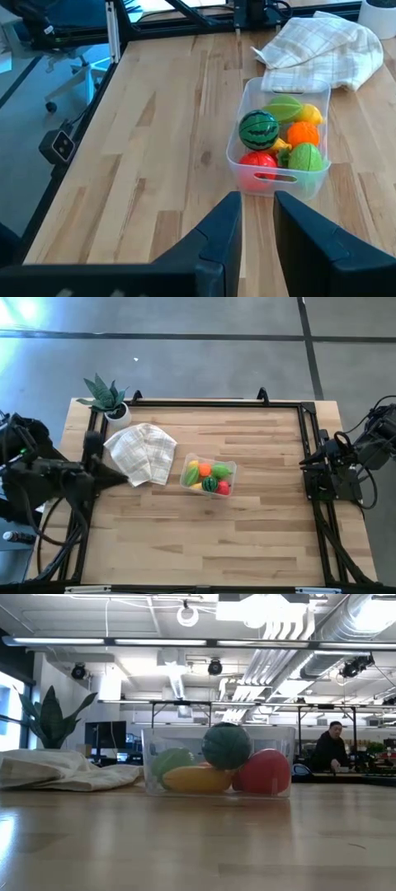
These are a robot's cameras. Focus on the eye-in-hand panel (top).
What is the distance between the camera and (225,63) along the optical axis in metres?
0.681

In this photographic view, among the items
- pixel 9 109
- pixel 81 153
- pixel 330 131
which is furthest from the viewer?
pixel 9 109

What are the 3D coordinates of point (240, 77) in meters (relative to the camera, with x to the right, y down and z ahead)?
(0.096, -0.156, 0.634)

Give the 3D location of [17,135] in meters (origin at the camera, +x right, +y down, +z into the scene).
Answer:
(-1.235, -0.086, 2.157)

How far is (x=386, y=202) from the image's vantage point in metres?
0.377

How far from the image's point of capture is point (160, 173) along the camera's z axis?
494mm

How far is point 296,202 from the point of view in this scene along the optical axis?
89 millimetres

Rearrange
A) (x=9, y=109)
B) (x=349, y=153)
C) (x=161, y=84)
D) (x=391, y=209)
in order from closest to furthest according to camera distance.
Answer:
(x=391, y=209)
(x=349, y=153)
(x=161, y=84)
(x=9, y=109)

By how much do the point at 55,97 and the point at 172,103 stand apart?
205.6cm

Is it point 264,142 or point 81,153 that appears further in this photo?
point 81,153

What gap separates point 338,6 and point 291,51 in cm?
27.0

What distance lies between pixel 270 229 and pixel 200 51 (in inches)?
19.83

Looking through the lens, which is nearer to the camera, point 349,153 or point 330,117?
point 349,153

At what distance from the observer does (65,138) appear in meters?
0.557

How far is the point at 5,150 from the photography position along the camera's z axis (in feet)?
6.805

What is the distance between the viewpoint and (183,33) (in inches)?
31.41

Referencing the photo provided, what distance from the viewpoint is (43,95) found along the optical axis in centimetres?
245.0

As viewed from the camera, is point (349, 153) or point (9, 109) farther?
point (9, 109)

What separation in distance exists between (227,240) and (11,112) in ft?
8.919

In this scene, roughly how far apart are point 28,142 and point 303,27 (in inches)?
79.32

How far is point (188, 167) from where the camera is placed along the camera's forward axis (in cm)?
49.1

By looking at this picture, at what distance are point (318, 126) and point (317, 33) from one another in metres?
0.240

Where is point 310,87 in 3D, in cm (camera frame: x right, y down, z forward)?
(22.2, -12.1, 55.2)
